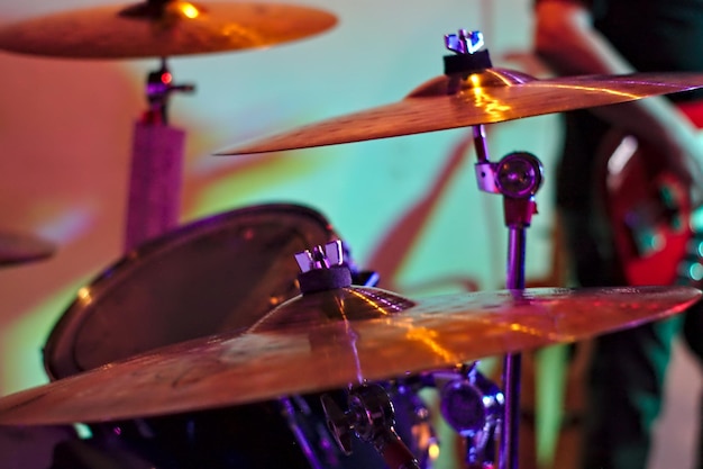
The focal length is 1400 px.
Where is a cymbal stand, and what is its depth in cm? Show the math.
Pixel: (156, 163)
Edges: (145, 240), (165, 60)
Apparent size = √((165 - 145)² + (240 - 60)²) = 181 px
Physical size ≈ 21.9 cm
Depth = focal length · physical size / apparent size = 1400 · 21.9 / 181 = 169.4 cm
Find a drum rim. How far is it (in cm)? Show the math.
Pixel: (148, 252)
Edges: (43, 349), (306, 205)
Apparent size = √((306 - 43)² + (349 - 205)²) = 300 px
Physical size ≈ 30.2 cm
Depth = focal length · physical size / apparent size = 1400 · 30.2 / 300 = 140.9 cm
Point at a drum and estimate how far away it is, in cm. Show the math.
Pixel: (185, 287)
Edges: (44, 352), (327, 222)
Apparent size = √((327 - 44)² + (352 - 222)²) = 311 px
Physical size ≈ 31.2 cm
Depth = focal length · physical size / apparent size = 1400 · 31.2 / 311 = 140.5 cm
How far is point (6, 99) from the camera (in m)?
1.822
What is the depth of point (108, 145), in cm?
188.4
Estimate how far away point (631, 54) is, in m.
1.798
